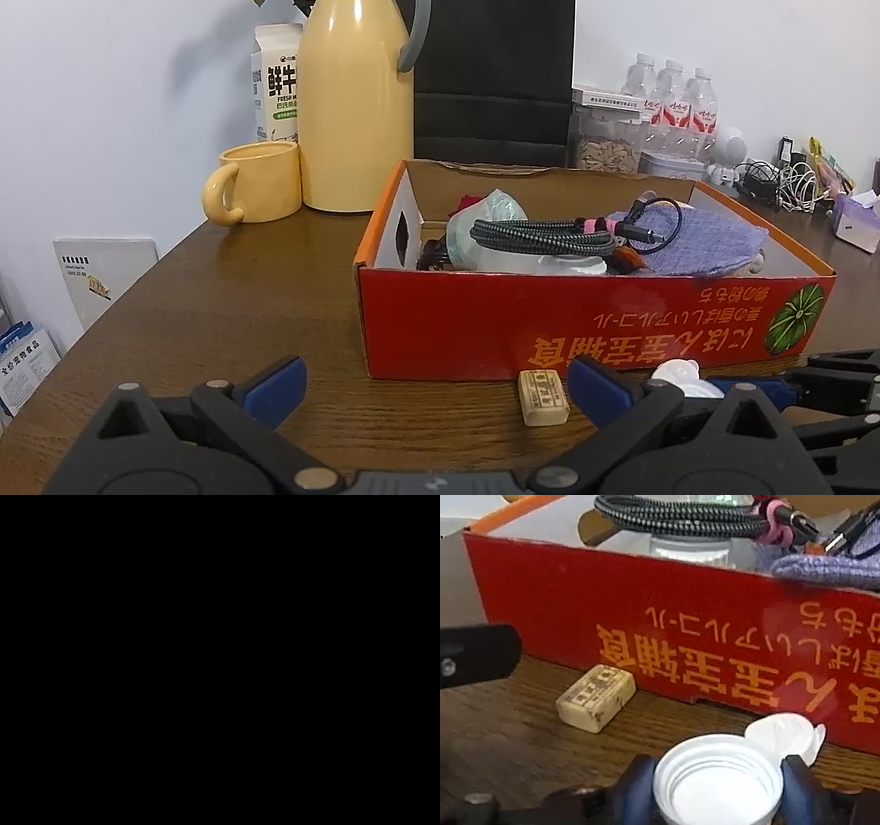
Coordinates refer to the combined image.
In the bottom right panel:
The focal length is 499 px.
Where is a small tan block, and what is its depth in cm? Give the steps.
Location: (596, 696)
Endpoints: (569, 725), (623, 669)
Size in the image = sqrt((623 - 569)^2 + (725 - 669)^2) = 78 px
Physical size ≈ 3.5 cm
Depth = focal length * physical size / size in the image = 499 * 3.5 / 78 = 22.4 cm
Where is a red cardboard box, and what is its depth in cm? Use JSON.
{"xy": [852, 656], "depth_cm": 16.4}
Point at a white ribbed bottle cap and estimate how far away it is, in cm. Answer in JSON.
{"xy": [716, 793], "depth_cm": 13.2}
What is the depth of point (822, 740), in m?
0.179
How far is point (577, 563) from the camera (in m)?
0.198
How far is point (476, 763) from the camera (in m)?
0.192
